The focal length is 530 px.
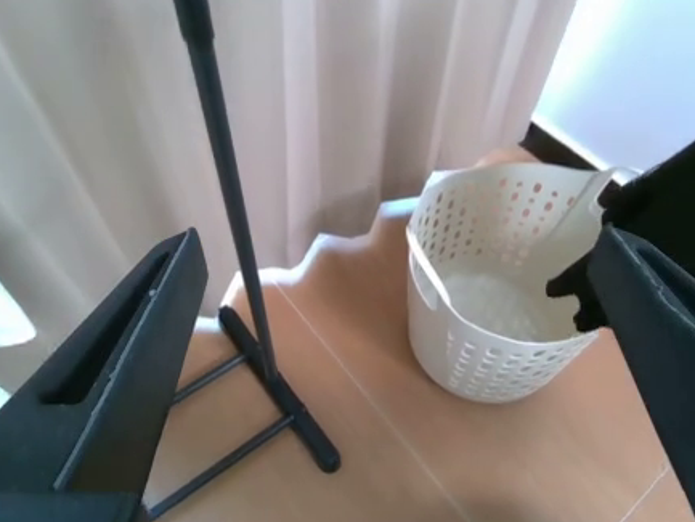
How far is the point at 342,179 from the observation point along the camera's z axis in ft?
3.588

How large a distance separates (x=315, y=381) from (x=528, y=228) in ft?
1.780

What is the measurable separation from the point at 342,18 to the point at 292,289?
60.1 centimetres

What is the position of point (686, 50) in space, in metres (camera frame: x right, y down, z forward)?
(0.680, -0.423, 1.033)

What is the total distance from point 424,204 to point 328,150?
22.5 cm

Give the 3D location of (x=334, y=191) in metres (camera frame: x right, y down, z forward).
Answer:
(-0.027, -0.146, 1.121)

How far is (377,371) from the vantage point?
108.3 cm

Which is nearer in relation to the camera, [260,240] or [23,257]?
[23,257]

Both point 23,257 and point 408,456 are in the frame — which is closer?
point 23,257

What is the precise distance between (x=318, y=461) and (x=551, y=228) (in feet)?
2.119

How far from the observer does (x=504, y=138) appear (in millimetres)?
1441

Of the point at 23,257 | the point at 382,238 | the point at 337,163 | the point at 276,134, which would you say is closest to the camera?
the point at 23,257

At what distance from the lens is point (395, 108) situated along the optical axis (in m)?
1.033

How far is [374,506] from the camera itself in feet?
3.048

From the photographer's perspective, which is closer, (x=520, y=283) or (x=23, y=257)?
(x=23, y=257)

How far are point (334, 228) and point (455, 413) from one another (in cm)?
48.4

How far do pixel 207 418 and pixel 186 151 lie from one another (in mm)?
513

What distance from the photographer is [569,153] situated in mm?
1383

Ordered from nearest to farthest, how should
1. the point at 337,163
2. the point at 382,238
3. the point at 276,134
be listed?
1. the point at 276,134
2. the point at 337,163
3. the point at 382,238

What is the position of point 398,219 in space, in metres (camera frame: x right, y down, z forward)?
(0.131, -0.106, 1.337)

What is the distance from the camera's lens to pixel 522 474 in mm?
965

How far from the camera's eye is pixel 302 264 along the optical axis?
4.096 ft

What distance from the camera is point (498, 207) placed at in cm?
106.3
